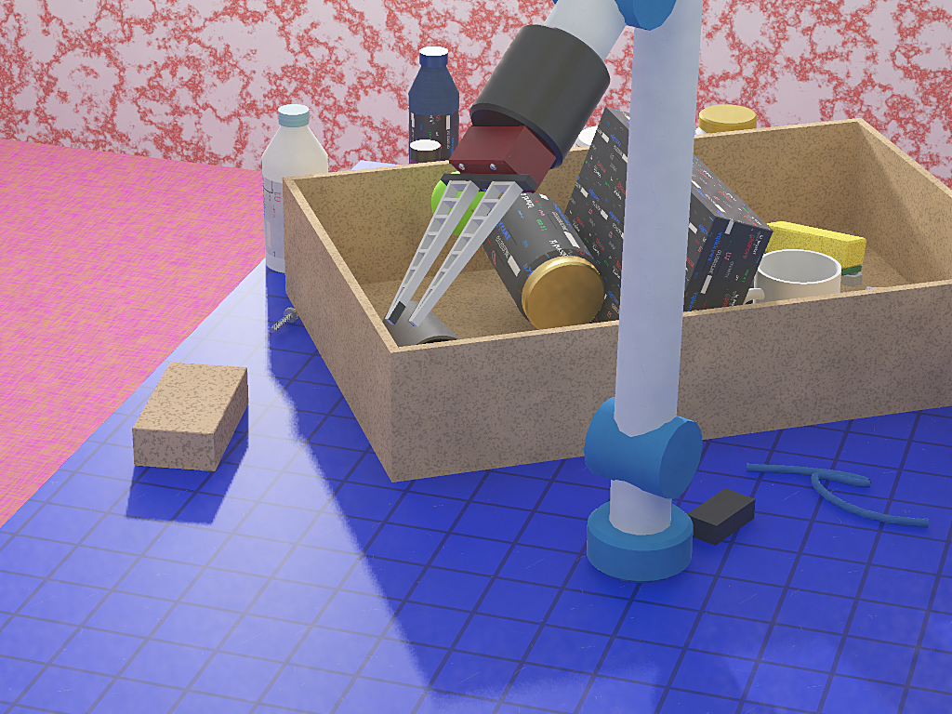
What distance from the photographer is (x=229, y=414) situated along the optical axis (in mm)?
2132

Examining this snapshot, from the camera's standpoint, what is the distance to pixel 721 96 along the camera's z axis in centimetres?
475.7

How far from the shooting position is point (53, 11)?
16.803 ft

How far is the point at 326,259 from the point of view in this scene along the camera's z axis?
222.1 centimetres

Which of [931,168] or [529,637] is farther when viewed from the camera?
[931,168]

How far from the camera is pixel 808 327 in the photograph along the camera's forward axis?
2133 mm

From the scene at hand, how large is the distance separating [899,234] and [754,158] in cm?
16.5

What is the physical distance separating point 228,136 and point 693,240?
3095 millimetres

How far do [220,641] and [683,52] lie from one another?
552mm

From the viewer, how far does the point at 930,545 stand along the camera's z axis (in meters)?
1.990

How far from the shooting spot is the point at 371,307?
2.106m

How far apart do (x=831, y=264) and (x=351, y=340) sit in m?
0.441

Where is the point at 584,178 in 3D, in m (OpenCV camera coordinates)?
(0.102, -0.169, 2.347)

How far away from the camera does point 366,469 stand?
2.099 meters

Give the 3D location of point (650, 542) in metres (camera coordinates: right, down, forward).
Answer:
(0.134, 0.143, 1.922)

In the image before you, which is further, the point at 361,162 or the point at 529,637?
the point at 361,162

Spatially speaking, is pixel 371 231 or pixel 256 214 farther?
pixel 256 214

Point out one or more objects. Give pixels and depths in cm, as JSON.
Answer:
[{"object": "jar", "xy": [545, 264], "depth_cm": 222.1}, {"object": "nut", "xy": [852, 279], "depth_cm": 243.4}]
